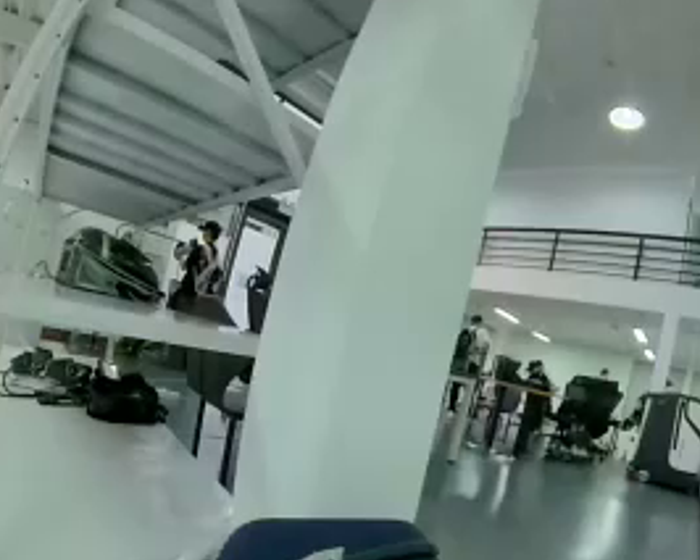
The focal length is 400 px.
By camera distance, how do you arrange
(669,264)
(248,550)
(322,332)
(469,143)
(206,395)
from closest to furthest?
(248,550) → (322,332) → (469,143) → (206,395) → (669,264)

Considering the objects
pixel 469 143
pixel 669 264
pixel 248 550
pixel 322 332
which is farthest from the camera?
pixel 669 264

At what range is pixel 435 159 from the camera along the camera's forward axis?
620 millimetres

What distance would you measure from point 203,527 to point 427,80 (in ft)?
2.92

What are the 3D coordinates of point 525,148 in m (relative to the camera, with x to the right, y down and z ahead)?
(2.637, -2.202, 5.936)

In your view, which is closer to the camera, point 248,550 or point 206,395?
point 248,550

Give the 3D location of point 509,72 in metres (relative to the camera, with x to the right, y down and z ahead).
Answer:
(0.285, -0.422, 0.725)

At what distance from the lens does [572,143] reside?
5445 mm

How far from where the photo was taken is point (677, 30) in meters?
3.21

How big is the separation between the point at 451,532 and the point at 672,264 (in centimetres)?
492.7

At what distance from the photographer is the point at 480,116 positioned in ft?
2.23

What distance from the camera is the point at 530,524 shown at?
1831 millimetres

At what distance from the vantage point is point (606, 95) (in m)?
4.53

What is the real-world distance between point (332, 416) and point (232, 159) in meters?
0.76

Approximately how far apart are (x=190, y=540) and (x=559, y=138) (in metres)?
6.54

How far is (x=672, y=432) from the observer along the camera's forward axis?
2847 mm

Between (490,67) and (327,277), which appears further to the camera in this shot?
(490,67)

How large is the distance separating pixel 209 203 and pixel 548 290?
527.7 centimetres

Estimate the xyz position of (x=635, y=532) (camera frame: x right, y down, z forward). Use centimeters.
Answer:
(173.1, 154.7, 169.8)

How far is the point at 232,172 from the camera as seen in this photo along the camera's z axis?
112.9 centimetres

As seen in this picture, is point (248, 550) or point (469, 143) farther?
point (469, 143)

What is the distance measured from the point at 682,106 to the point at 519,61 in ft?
17.39

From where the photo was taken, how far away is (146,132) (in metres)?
0.98
